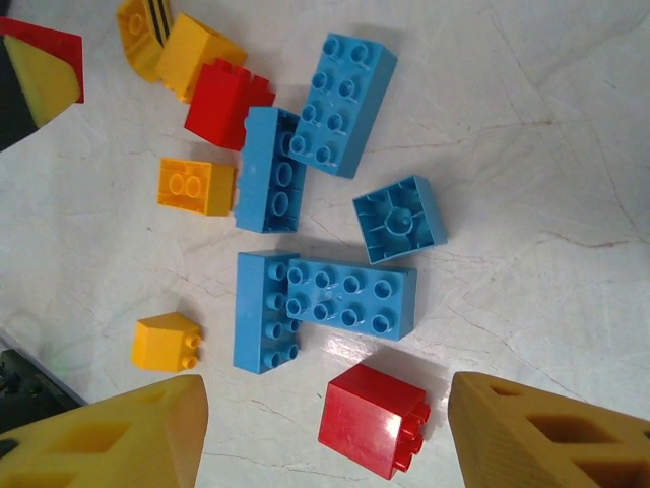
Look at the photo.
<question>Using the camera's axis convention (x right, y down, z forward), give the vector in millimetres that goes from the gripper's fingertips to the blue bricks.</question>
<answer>(1, -7, 108)</answer>
